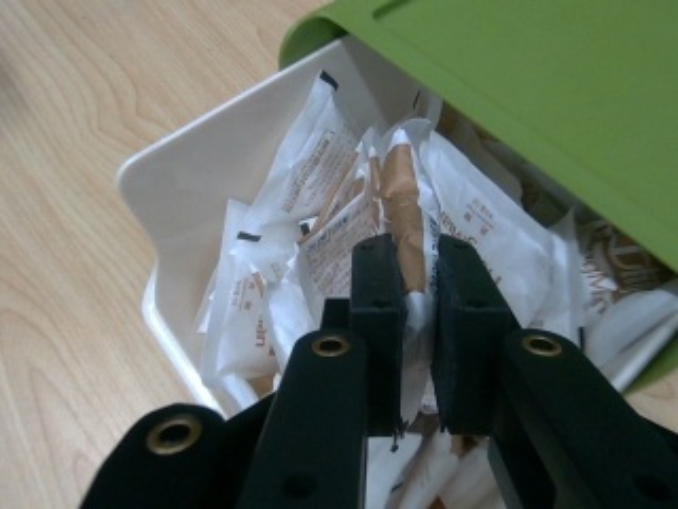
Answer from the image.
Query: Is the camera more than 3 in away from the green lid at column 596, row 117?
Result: yes
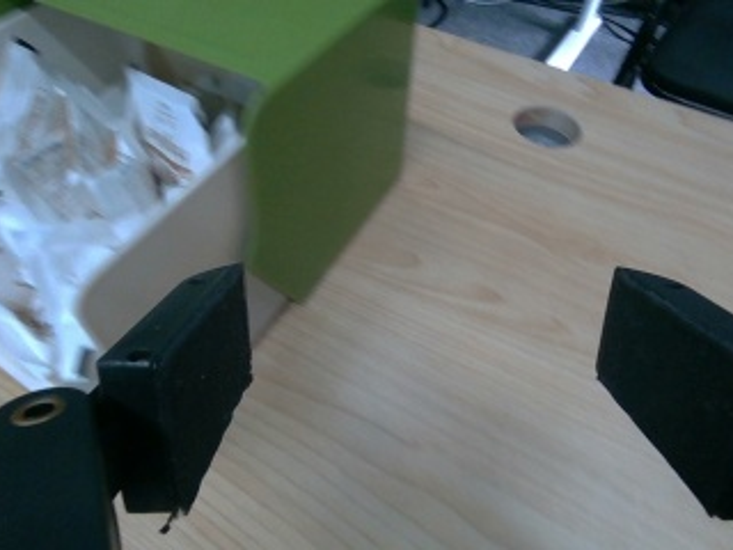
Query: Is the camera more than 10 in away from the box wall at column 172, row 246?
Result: no
